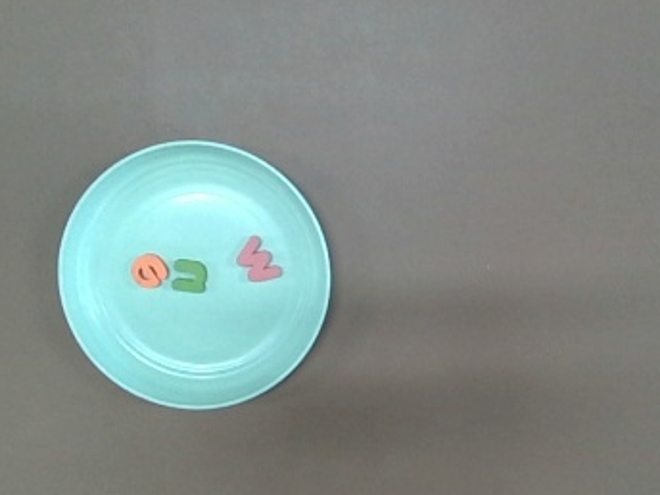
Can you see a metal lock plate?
no

Give a pixel on a green plate, and its distance along the optical axis in inches. Write absent for anything that's not in the picture.
(121, 338), 22.2 in

